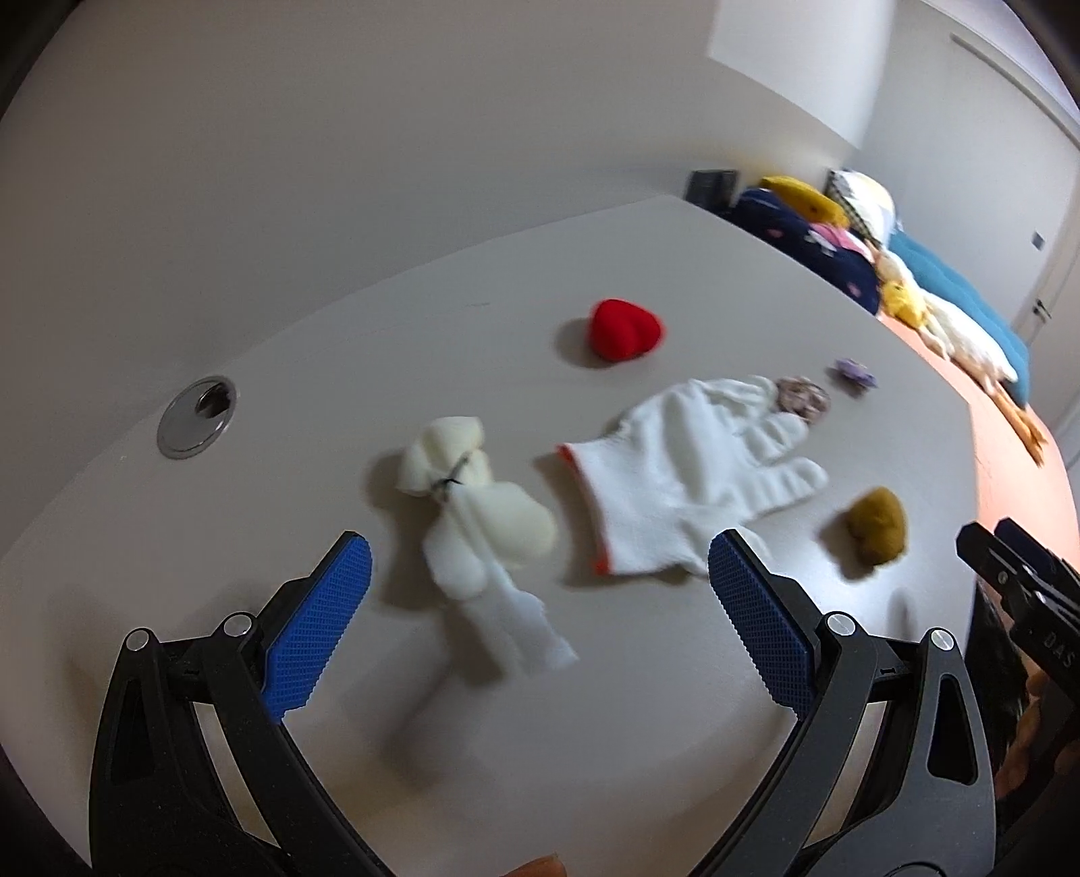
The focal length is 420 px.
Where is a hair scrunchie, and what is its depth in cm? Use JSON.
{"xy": [802, 399], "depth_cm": 23.9}
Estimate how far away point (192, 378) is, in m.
0.205
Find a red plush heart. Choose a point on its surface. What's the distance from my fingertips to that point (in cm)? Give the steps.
Where the fingertips would meet: at (542, 538), depth ≈ 13.1 cm
Red plush heart: at (624, 329), depth ≈ 23.9 cm
Forward = object depth - fingertip depth = 23.9 - 13.1 = 10.8 cm
Right of the fingertips ≈ 4.8 cm
Down from the fingertips ≈ -9.4 cm
Distance = √(forward² + right² + down²) = √(10.8² + 4.8² + (-9.4)²) = 15.1 cm
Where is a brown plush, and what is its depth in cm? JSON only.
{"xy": [877, 523], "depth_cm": 16.8}
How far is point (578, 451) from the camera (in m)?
0.195
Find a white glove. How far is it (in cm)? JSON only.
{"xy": [688, 472], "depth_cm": 19.7}
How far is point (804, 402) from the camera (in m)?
0.239
